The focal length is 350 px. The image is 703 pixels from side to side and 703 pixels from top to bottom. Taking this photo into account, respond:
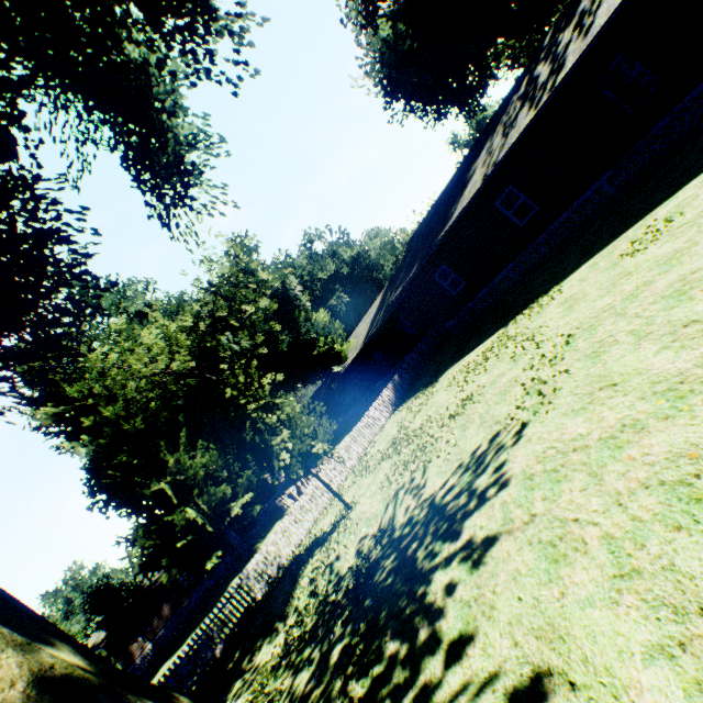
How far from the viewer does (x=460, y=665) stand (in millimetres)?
4004

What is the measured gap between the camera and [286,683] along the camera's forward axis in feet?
25.3

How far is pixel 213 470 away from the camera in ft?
92.3

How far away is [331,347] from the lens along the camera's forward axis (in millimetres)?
36688

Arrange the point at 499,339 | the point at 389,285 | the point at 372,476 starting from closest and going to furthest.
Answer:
the point at 499,339 < the point at 372,476 < the point at 389,285

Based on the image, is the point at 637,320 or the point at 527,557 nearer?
the point at 527,557

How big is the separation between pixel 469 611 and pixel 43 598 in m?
109

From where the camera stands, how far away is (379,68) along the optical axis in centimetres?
2216

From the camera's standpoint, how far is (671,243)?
7.23 m

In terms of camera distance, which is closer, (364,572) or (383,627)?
(383,627)

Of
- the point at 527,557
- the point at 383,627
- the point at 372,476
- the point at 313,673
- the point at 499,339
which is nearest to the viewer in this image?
the point at 527,557

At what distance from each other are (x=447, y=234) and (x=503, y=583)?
16660mm

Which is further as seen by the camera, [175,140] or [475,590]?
[175,140]

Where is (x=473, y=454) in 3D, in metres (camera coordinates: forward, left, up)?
(8.00, -2.79, -2.34)

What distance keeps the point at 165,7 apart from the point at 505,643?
1883cm

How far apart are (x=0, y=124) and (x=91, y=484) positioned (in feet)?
172

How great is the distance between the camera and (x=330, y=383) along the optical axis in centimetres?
3734

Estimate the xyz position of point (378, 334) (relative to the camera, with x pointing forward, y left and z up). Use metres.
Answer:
(31.02, -2.37, 1.50)

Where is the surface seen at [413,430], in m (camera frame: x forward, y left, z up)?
(13.73, -2.42, -3.07)

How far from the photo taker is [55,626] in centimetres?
218

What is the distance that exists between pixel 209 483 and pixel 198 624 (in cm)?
927

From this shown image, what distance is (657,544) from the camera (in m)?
3.18

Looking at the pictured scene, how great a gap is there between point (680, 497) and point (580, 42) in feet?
48.1
